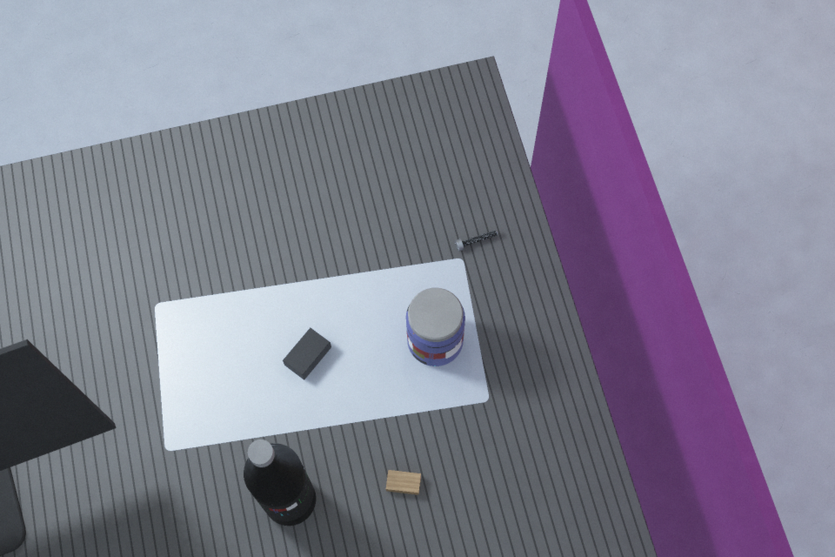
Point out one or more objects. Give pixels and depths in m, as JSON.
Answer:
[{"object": "box", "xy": [307, 353], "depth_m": 1.659}, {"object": "bolt", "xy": [474, 239], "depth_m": 1.740}]

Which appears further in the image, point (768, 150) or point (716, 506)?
point (768, 150)

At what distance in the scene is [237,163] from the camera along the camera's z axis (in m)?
1.810

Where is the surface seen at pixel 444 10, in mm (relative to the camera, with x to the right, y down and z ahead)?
(74, -724, 3007)

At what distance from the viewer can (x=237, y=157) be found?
1.814 m

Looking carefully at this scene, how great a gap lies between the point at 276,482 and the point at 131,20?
1968 millimetres

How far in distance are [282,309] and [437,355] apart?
26.4 centimetres

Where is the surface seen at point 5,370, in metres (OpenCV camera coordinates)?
(-0.456, 0.102, 1.230)

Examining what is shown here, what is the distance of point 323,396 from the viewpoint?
166.1 cm

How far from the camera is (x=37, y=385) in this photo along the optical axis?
4.262ft

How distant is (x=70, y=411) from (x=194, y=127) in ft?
1.968

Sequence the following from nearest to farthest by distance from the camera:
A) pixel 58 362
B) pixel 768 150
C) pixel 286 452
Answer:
pixel 286 452 < pixel 58 362 < pixel 768 150

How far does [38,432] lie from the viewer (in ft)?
4.712

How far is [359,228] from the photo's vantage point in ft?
5.786

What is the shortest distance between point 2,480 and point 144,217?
456 millimetres

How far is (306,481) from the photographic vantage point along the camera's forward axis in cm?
148.1

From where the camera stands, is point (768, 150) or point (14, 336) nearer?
point (14, 336)

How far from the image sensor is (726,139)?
9.351ft
